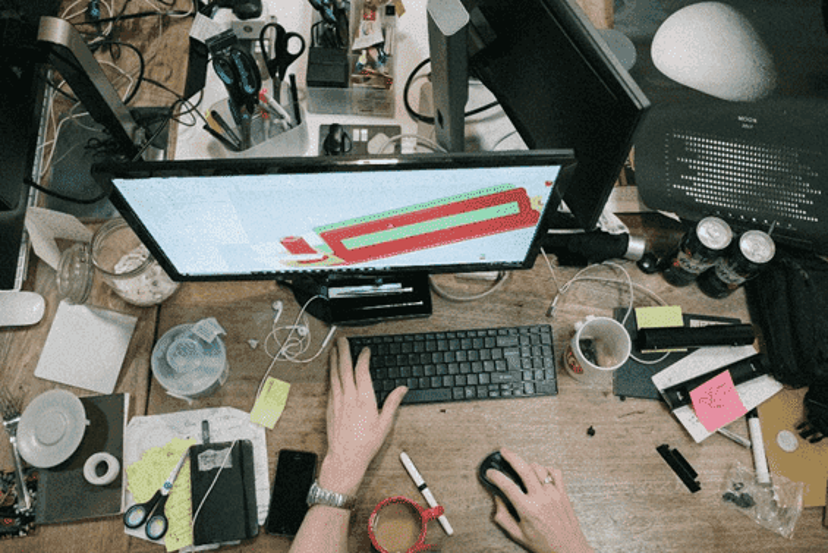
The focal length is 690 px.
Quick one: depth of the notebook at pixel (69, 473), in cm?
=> 98.9
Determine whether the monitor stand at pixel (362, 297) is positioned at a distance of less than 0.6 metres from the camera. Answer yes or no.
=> no
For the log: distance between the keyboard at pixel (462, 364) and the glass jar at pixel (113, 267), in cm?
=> 55.7
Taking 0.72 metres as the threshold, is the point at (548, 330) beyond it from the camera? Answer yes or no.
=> yes
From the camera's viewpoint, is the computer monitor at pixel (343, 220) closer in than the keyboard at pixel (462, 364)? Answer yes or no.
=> yes
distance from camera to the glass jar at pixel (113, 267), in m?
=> 1.070
